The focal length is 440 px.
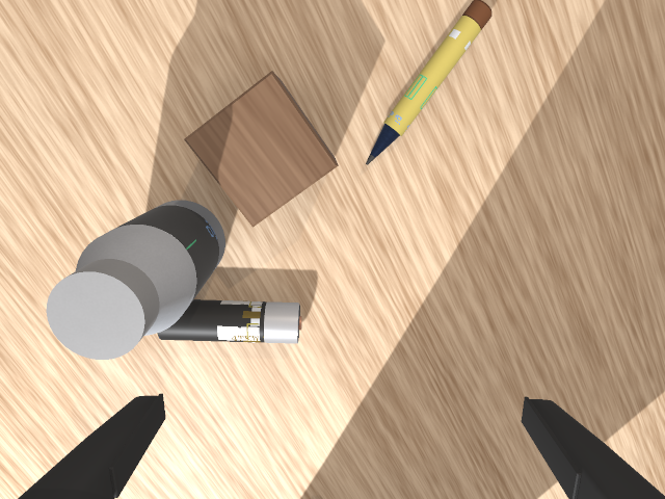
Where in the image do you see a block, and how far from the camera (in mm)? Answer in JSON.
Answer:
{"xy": [262, 149], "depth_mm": 171}

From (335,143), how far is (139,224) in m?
0.097

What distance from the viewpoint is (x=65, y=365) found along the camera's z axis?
0.243 meters

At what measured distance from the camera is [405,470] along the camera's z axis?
26.9 cm

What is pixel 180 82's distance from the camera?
0.668ft

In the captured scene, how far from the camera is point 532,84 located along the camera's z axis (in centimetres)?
20.8

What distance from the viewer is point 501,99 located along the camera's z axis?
21.0cm

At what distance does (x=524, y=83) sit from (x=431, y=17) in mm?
54

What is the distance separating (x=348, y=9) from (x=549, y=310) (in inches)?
7.32

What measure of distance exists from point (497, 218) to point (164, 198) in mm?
169

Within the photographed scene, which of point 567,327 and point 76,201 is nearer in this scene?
point 76,201

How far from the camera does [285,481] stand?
0.269 meters

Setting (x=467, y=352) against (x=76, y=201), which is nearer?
(x=76, y=201)

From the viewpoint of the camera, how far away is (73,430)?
0.254m

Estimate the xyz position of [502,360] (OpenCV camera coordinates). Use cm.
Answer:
(9.7, 6.3, 24.9)

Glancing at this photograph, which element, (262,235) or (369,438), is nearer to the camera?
(262,235)

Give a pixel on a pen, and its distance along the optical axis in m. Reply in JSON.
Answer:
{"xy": [432, 75], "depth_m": 0.195}

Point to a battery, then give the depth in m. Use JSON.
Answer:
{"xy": [237, 322], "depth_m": 0.216}

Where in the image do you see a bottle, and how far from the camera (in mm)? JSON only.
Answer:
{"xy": [136, 280], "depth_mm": 140}

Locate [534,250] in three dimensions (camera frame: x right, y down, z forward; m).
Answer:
(0.107, 0.000, 0.231)

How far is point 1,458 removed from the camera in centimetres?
25.8
